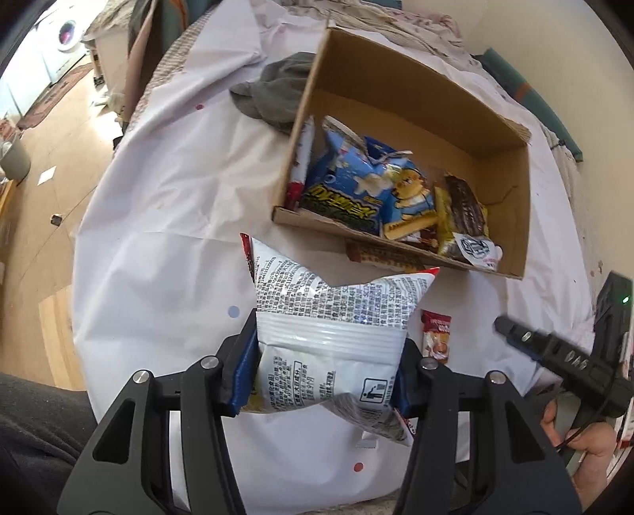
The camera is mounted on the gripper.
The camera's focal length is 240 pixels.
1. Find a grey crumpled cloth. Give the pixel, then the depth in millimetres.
<277, 91>, 263 mm
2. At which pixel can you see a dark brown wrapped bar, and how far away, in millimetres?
<464, 206>, 242 mm
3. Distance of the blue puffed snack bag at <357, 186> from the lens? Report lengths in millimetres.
Somewhere near 204 mm.
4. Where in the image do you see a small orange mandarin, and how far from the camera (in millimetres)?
I can't see the small orange mandarin here.
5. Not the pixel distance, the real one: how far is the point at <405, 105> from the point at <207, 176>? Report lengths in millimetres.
My estimate is 245 mm.
